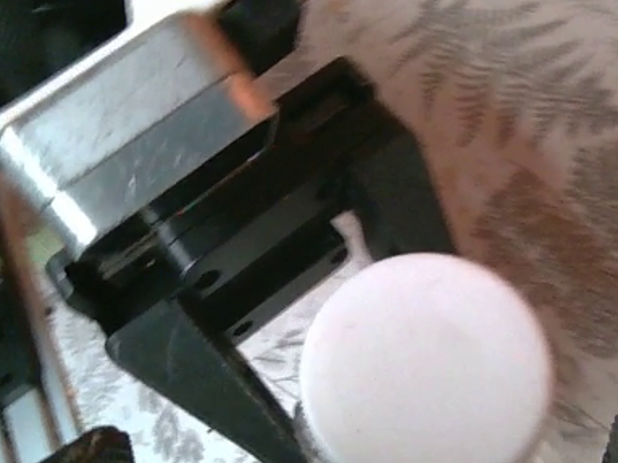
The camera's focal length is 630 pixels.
How far off is point (468, 221) from point (609, 397)? Report lengths in inches. No need to be exact. Digits only.
4
Depth of point (468, 221) from the viewer? Report lengths in inches. No need to be exact. Digits only.
13
Depth to point (452, 15), please. Report lengths in inches. No need to be exact. Digits only.
15
Please report the distance between the lens and point (471, 47). Report lengths in inches. No need to be exact. Digits only.
15
